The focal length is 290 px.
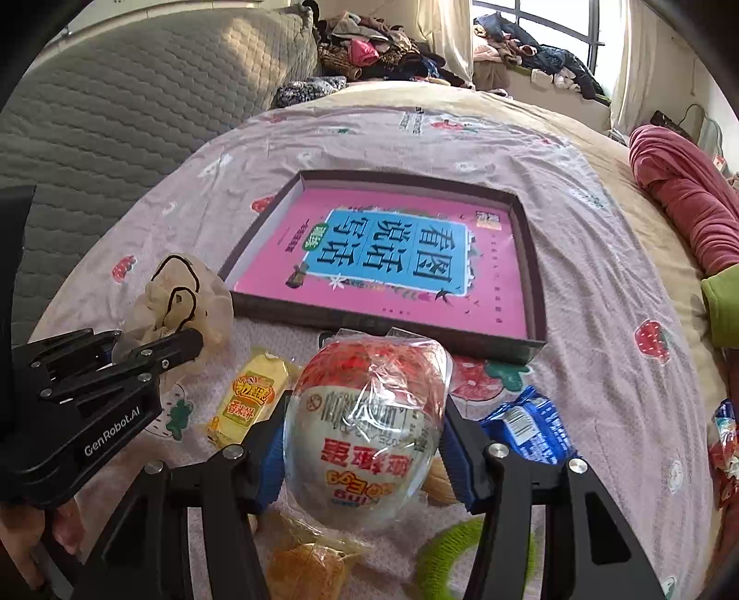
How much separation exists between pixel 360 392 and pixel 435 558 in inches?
4.99

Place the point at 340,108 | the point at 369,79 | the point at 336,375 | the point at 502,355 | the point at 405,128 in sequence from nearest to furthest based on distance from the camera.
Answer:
1. the point at 336,375
2. the point at 502,355
3. the point at 405,128
4. the point at 340,108
5. the point at 369,79

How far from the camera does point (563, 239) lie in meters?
0.297

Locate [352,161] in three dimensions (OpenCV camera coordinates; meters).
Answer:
(-0.024, -0.257, 0.400)

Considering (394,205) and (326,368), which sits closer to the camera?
(326,368)

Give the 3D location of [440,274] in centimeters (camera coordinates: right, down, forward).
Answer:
(7.2, -4.8, 27.2)

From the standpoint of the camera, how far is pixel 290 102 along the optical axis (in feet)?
2.806

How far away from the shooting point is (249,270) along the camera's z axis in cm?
29.0

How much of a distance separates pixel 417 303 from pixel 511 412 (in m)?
0.127

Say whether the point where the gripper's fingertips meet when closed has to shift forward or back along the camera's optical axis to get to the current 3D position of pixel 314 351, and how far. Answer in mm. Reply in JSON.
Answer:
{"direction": "forward", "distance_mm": 108}

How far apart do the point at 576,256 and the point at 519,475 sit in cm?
33.7

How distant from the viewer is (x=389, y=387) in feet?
0.271

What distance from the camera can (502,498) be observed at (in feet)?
0.175

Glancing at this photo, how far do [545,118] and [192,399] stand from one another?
1375 millimetres

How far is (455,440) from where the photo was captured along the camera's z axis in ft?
0.265

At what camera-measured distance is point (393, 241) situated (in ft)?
0.982

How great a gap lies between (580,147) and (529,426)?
0.948 m

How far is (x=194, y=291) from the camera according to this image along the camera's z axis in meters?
0.160

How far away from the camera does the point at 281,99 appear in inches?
33.69

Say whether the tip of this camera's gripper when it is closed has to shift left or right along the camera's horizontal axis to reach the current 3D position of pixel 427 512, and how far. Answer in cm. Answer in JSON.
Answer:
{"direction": "right", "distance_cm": 3.7}

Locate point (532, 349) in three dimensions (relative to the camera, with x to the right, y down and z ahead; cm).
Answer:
(13.1, 2.1, 19.7)

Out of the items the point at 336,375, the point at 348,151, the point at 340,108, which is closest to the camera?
the point at 336,375

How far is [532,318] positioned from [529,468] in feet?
0.650

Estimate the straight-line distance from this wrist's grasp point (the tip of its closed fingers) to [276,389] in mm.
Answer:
90

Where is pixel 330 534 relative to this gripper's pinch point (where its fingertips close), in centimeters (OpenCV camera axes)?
(-2.3, 9.2, 0.7)

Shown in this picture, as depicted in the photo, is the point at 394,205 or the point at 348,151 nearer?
the point at 394,205

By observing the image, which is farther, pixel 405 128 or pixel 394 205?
pixel 405 128
